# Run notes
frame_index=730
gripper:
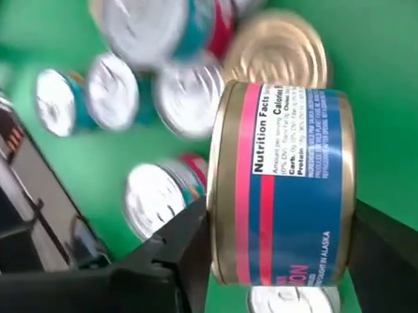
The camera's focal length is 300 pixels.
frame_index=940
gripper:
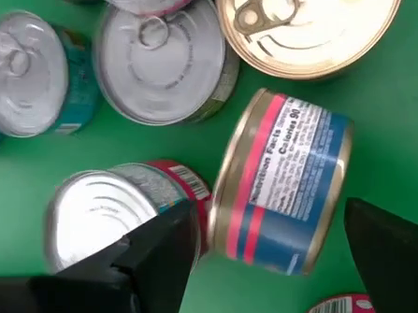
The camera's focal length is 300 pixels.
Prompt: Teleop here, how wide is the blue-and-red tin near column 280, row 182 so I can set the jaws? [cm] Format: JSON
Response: {"estimate_cm": 4.1}

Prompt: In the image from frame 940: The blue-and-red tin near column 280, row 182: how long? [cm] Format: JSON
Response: {"estimate_cm": 6.3}

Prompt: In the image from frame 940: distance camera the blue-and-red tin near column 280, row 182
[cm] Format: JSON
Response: {"estimate_cm": 10.0}

